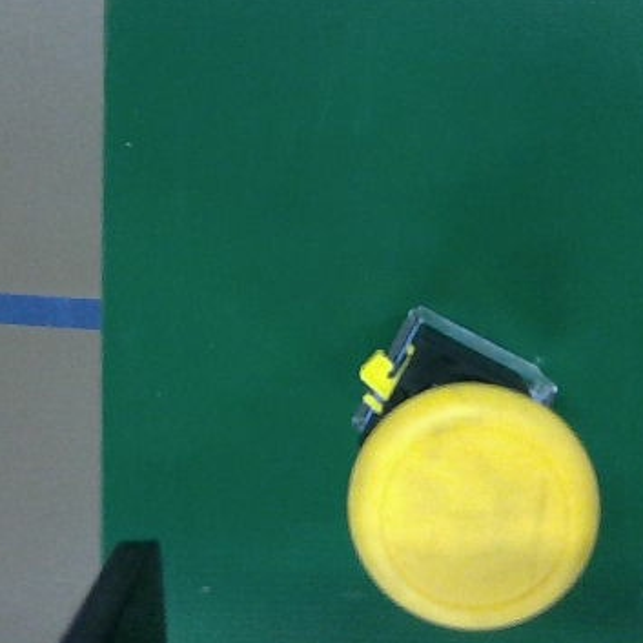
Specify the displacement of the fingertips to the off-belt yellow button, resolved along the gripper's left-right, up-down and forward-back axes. 0.9 cm to the right, 1.8 cm up, 1.2 cm back
